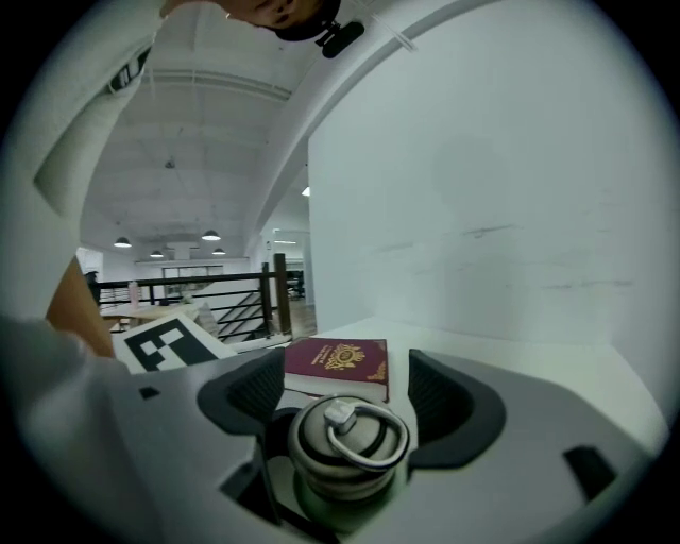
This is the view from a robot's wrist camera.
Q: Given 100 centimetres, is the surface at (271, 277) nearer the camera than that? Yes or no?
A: no
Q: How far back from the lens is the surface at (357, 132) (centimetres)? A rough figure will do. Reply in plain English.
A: The z-distance from the camera to the surface at (357, 132) is 68 centimetres.
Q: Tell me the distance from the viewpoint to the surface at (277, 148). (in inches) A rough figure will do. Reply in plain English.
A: Along the camera's viewing axis, the surface at (277, 148) is 70 inches out.
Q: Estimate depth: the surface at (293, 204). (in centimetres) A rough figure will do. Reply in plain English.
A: The estimated depth of the surface at (293, 204) from the camera is 425 centimetres.
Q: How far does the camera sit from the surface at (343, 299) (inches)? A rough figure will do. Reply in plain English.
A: Relative to the camera, the surface at (343, 299) sits at a depth of 34 inches.
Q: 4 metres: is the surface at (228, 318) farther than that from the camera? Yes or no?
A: no
